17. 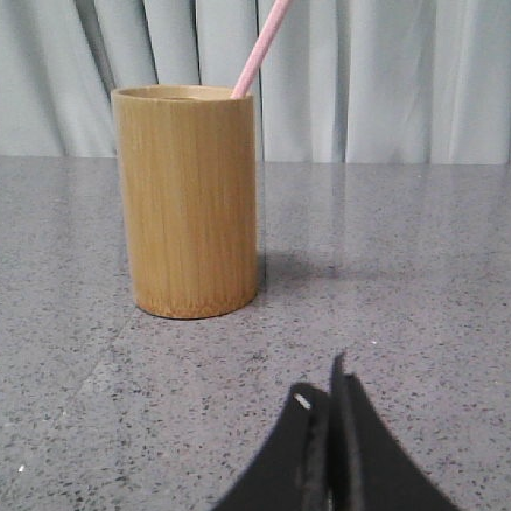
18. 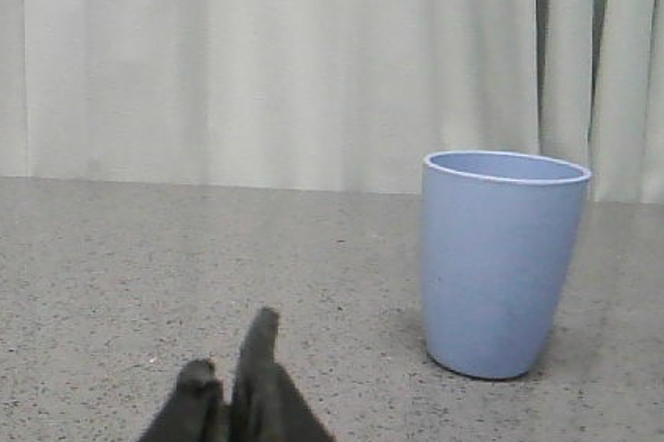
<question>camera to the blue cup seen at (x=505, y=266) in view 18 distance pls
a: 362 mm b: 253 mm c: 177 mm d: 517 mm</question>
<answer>a</answer>
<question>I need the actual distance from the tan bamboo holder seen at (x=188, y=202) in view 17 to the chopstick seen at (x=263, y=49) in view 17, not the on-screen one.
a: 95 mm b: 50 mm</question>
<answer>a</answer>
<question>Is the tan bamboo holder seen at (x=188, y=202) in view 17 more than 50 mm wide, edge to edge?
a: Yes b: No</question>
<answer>a</answer>
